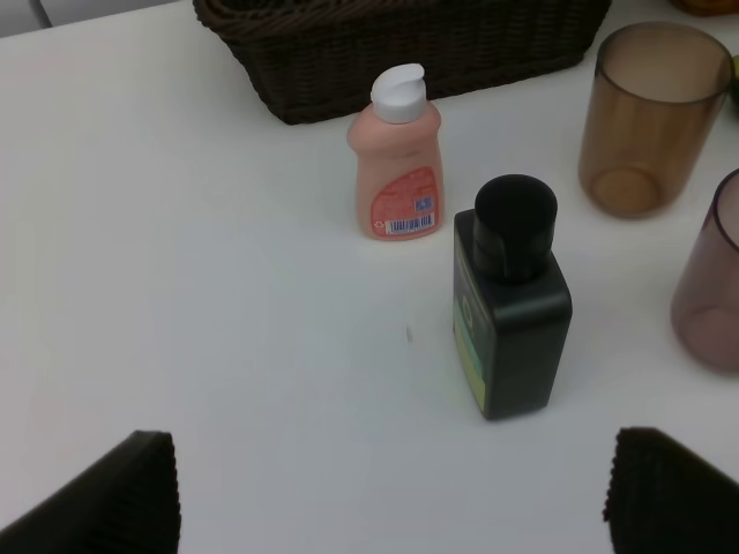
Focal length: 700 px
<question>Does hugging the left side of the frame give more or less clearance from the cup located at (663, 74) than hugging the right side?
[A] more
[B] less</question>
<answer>[A]</answer>
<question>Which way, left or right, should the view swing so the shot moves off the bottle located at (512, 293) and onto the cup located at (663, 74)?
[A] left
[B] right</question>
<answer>[B]</answer>
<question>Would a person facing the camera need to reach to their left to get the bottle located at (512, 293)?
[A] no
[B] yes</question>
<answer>[B]</answer>
